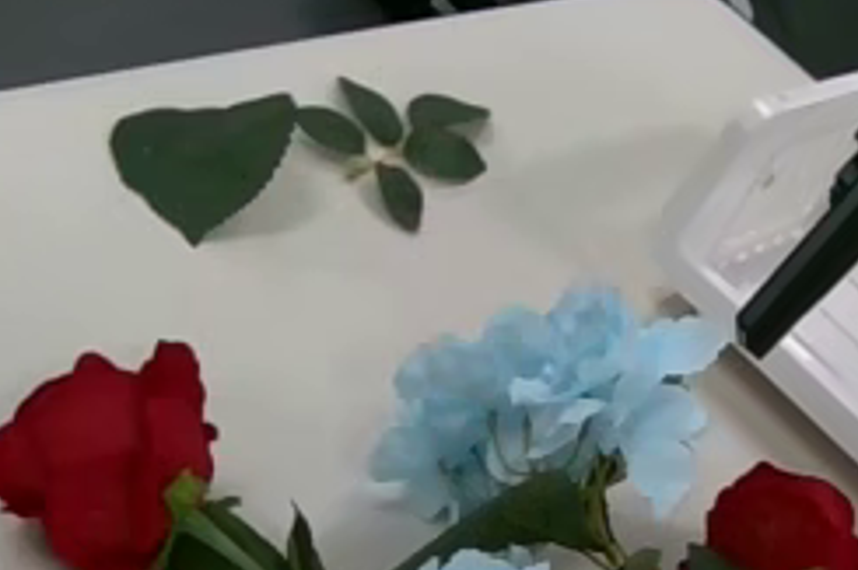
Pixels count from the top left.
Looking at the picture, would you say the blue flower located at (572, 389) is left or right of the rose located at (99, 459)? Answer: right
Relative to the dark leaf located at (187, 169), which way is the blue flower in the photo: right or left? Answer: right
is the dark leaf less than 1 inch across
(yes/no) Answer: No.
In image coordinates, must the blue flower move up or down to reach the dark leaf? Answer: up
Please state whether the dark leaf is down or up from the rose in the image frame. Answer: up
